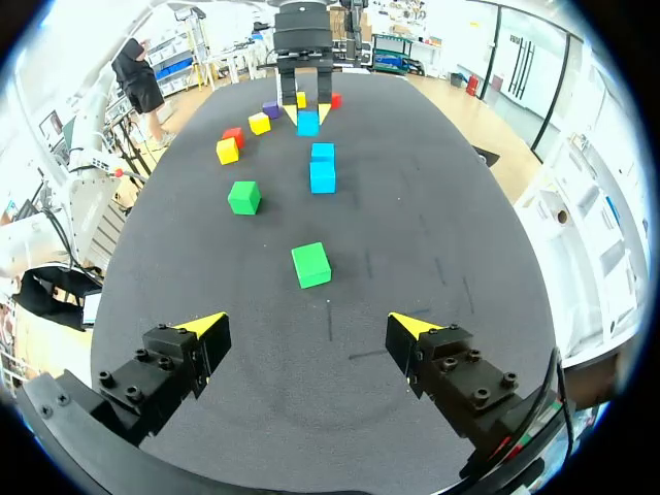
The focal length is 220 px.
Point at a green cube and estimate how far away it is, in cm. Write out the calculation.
Position in the image: (309, 265)
Edge pixels: (306, 245), (318, 285)
Size in the image = sqrt((318 - 306)^2 + (285 - 245)^2) = 42 px
Physical size ≈ 3.9 cm
Depth = focal length * physical size / size in the image = 220 * 3.9 / 42 = 20.4 cm
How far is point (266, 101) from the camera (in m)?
0.459
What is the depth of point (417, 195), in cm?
27.5
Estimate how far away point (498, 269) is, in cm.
21.0
